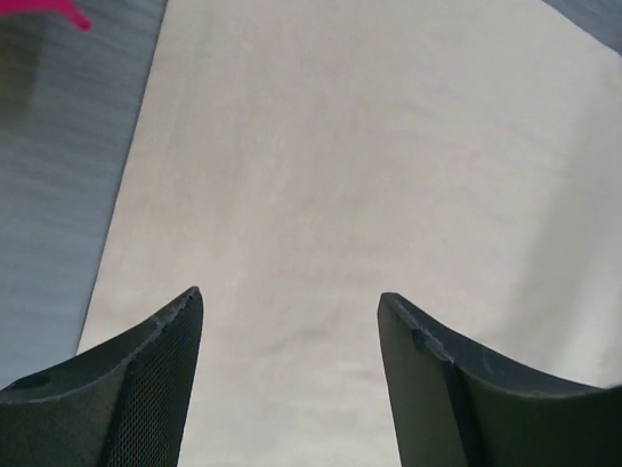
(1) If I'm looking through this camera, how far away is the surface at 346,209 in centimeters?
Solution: 34.1 cm
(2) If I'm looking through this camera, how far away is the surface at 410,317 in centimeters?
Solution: 11.6 cm
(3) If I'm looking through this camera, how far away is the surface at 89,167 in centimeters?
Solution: 26.7 cm
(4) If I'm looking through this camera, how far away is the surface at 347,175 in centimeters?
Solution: 33.6 cm
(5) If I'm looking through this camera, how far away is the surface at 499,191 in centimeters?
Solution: 39.7 cm
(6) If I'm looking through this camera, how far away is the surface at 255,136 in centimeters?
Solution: 30.3 cm
